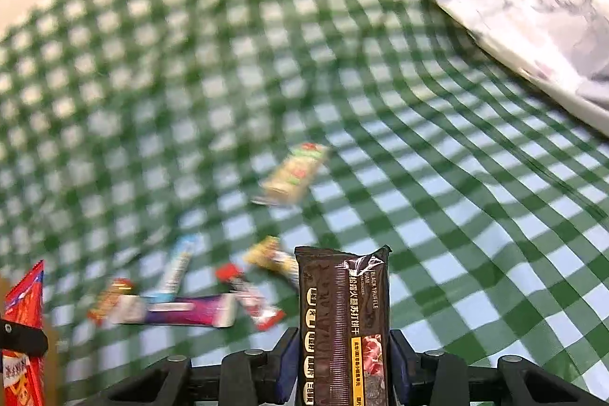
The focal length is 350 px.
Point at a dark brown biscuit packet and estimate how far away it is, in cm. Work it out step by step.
Location: (343, 339)
Edge pixels: (300, 339), (388, 339)
Size in pixels = 388 − 300 = 88 px
Actual size ≈ 3.2 cm
Distance = focal length × actual size / size in pixels = 350 × 3.2 / 88 = 12.7 cm
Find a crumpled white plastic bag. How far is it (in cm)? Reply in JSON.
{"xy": [607, 34], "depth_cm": 45.7}
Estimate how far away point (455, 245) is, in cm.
33.5
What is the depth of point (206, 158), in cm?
46.4
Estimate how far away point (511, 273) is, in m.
0.291
